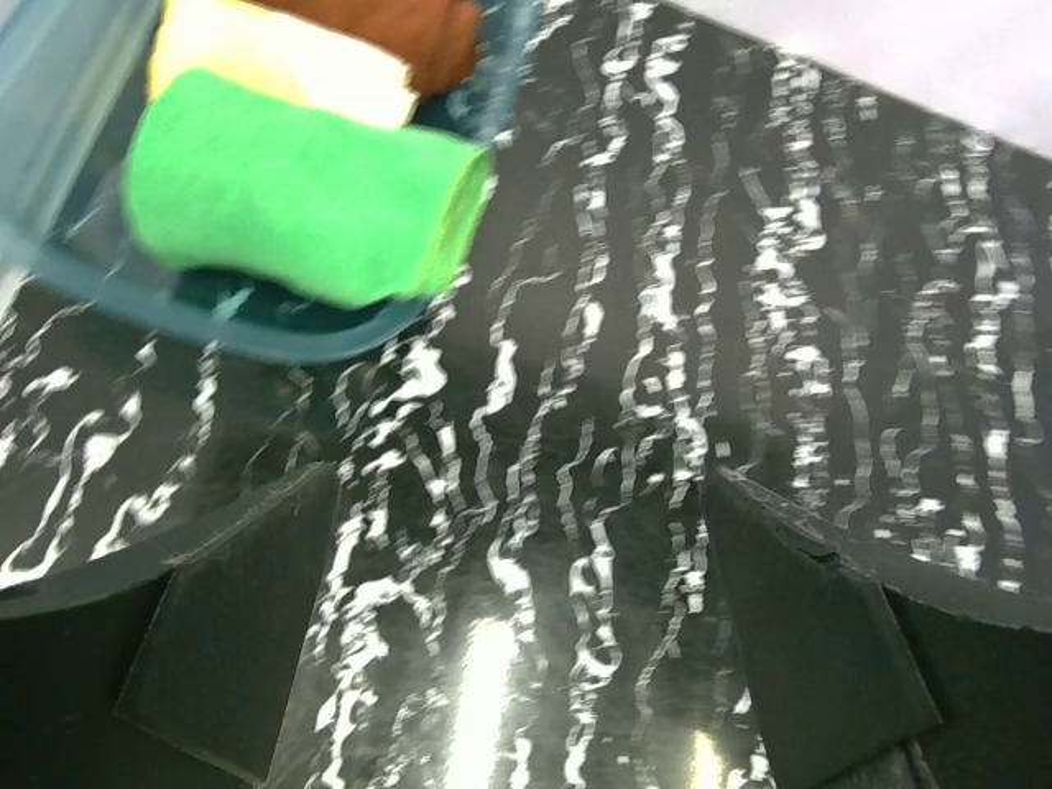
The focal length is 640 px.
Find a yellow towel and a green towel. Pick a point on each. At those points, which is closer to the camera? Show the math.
Yellow towel: at (280, 56), depth ≈ 38.1 cm
Green towel: at (331, 206), depth ≈ 32.0 cm
Comparison: 32.0 < 38.1
Closer: green towel
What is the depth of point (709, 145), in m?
0.545
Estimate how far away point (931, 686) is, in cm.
6.9
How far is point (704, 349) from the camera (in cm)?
48.3
